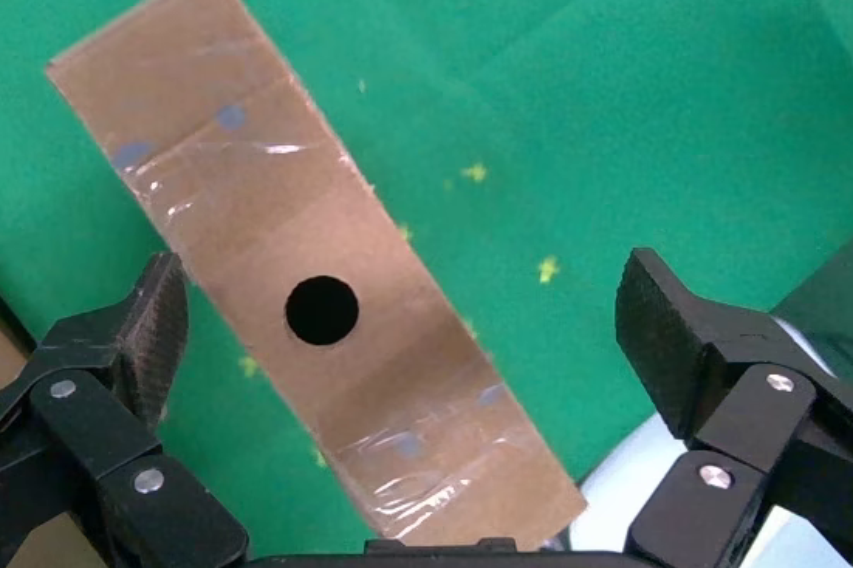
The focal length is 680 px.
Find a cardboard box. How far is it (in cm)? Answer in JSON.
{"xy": [180, 88], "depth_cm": 16.7}
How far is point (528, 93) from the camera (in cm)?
44.7
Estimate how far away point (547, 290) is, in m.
0.457
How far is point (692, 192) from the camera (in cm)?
47.8
